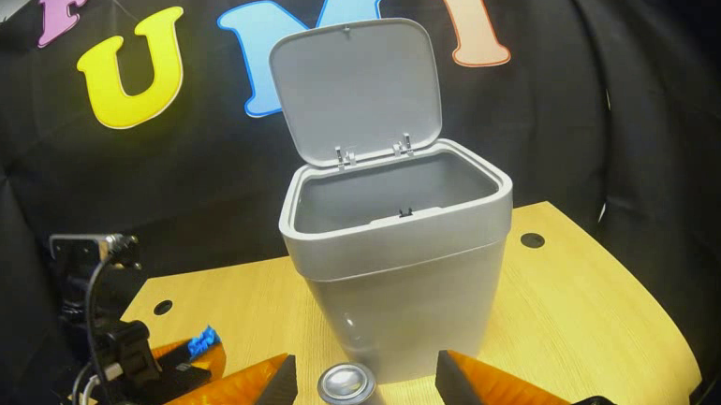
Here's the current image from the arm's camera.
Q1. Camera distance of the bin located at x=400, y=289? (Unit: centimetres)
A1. About 24.4 cm.

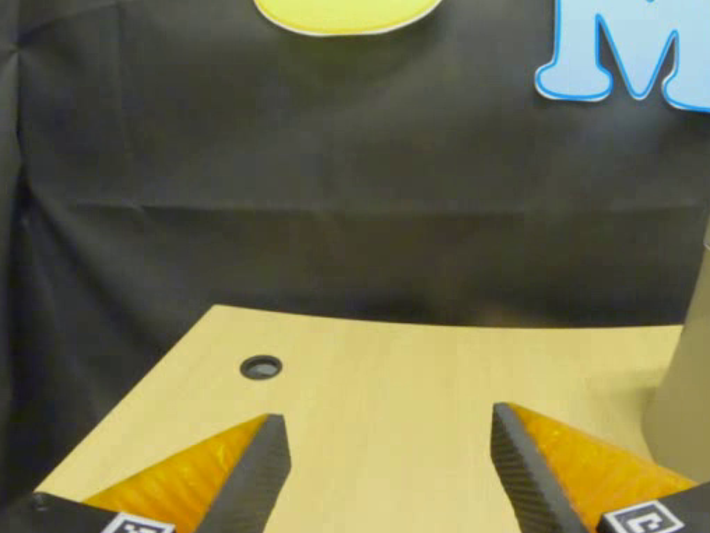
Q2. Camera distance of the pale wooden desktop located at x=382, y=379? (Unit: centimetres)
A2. About 56.9 cm.

